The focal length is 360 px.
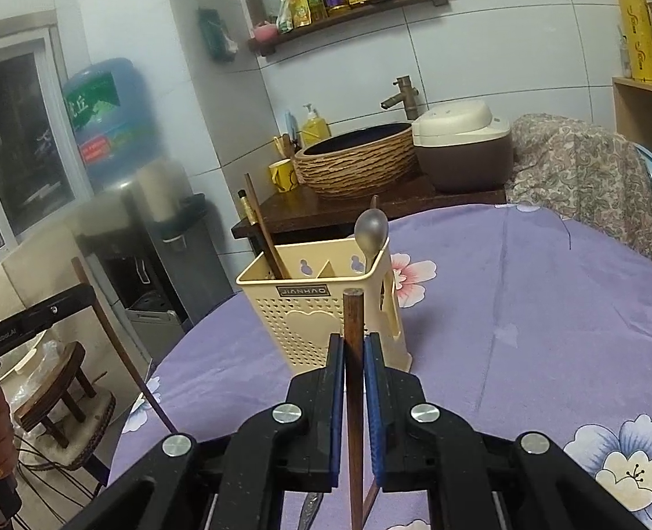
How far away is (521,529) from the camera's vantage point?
44 millimetres

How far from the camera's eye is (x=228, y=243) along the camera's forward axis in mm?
1212

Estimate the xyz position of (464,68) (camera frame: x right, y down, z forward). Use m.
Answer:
(0.454, -0.658, 0.995)

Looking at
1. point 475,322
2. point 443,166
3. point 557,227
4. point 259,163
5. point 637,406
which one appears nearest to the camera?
point 637,406

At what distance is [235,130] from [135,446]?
101.7cm

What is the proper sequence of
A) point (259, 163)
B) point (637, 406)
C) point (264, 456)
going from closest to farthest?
point (264, 456)
point (637, 406)
point (259, 163)

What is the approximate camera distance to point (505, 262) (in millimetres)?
473

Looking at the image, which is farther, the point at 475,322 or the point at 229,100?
the point at 229,100

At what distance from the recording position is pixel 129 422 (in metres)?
0.421

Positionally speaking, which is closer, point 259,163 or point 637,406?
point 637,406

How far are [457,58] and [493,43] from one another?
141 millimetres

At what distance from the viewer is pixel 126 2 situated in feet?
2.731

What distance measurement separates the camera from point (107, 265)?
43.11 inches

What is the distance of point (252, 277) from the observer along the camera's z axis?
1.194ft

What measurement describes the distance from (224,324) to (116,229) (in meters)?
0.642

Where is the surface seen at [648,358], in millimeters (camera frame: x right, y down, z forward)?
(327, 101, 244)

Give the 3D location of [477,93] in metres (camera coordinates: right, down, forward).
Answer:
(0.503, -0.580, 1.028)

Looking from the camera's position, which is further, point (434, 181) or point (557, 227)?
point (434, 181)

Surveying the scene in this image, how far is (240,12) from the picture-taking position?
1.111 metres

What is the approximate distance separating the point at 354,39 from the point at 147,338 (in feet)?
4.354

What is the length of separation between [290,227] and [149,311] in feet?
1.919

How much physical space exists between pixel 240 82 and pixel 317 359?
1115mm

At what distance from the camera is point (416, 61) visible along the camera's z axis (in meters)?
1.043
